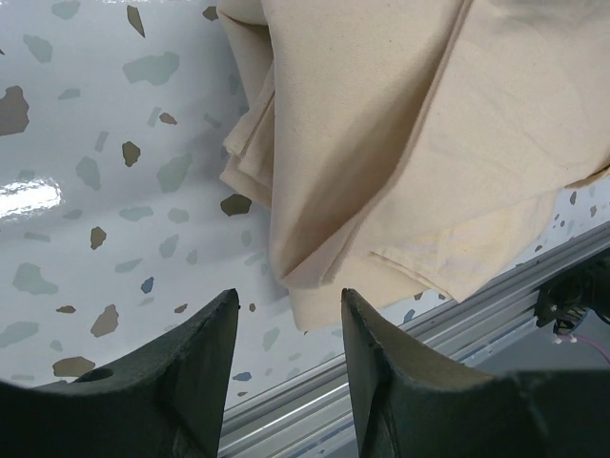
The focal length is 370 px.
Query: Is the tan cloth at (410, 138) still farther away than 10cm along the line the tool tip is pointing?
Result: no
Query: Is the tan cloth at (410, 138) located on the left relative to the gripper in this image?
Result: no
